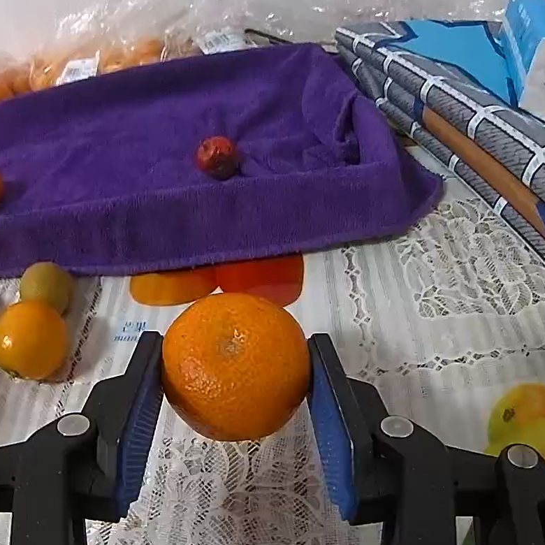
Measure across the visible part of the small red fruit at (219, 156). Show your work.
True size ~ 2.6 cm
Edges: (198, 146), (238, 166)
Size in the image = sqrt((238 - 198)**2 + (166 - 146)**2) = 45 px
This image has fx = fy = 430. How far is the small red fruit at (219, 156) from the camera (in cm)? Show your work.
Depth = focal length * true size / size in the image = 430 * 2.6 / 45 = 24.8 cm
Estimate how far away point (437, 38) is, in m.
0.297
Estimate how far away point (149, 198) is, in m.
0.192
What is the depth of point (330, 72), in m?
0.282
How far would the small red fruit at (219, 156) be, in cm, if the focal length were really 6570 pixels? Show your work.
Depth = focal length * true size / size in the image = 6570 * 2.6 / 45 = 379.6 cm
